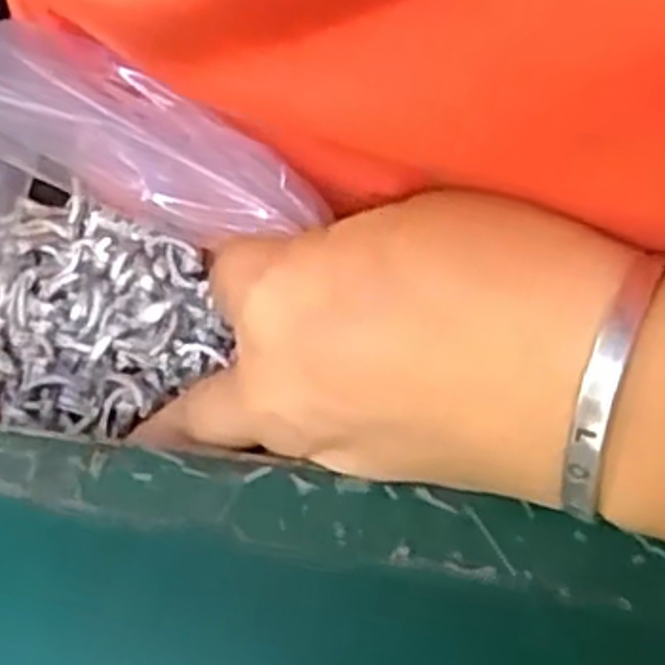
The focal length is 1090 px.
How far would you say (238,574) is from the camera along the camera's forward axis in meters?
0.243

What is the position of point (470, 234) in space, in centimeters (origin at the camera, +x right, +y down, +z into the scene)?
(2.8, -2.0, 22.2)

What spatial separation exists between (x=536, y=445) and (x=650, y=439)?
0.024 metres

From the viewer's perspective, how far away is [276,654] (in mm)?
236

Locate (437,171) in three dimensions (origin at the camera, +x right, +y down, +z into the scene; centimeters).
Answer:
(2.4, -3.6, 24.7)

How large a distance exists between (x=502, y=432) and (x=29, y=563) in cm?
11.3

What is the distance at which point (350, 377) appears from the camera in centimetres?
22.9

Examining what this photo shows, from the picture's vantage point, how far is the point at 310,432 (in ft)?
0.795

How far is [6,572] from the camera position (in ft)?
0.815

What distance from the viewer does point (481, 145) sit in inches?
8.98

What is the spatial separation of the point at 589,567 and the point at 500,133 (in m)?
0.096

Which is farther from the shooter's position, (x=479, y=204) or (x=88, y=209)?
(x=88, y=209)

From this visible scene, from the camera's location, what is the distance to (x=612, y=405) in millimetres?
198

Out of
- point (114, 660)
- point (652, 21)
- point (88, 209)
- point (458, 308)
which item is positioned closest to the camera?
point (652, 21)

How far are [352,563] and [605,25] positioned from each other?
124mm

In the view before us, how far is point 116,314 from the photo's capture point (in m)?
0.333

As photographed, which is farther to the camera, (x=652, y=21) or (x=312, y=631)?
(x=312, y=631)

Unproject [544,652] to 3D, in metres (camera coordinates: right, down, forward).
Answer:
(0.046, 0.069, 0.231)

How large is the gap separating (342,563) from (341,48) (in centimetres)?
11.0

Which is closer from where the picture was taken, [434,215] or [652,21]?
[652,21]

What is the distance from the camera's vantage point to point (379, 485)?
0.248 metres

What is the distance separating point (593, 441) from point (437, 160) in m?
0.076

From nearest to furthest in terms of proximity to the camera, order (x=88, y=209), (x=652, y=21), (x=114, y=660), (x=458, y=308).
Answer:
(x=652, y=21)
(x=458, y=308)
(x=114, y=660)
(x=88, y=209)
